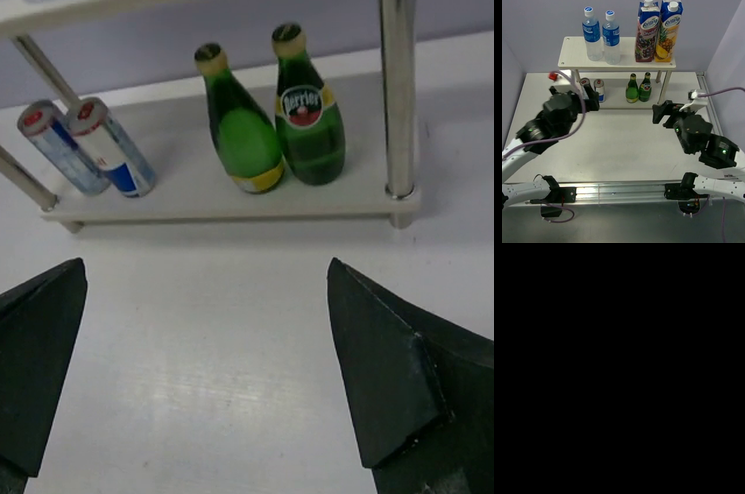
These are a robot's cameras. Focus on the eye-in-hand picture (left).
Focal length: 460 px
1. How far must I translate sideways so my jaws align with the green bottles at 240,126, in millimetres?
Right by 23 mm
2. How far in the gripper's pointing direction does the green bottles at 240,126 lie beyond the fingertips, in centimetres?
About 28 cm
